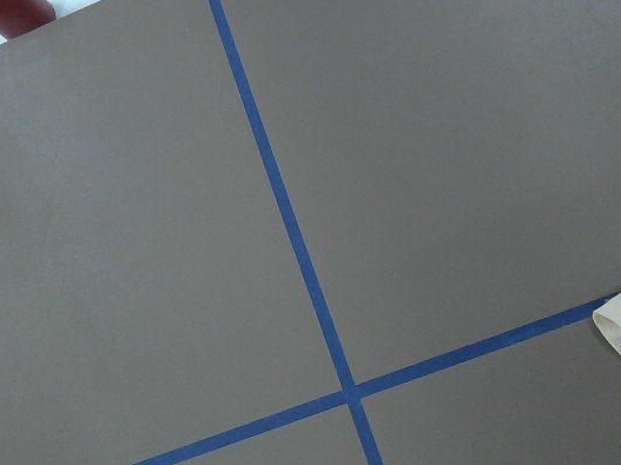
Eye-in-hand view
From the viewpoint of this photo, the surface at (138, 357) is 43 cm away.
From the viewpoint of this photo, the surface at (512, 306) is 40 cm away.
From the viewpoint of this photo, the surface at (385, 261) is 42 cm away.
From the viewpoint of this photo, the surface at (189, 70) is 48 cm away.
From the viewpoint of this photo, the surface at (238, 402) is 41 cm away.
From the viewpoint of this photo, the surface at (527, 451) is 37 cm away.
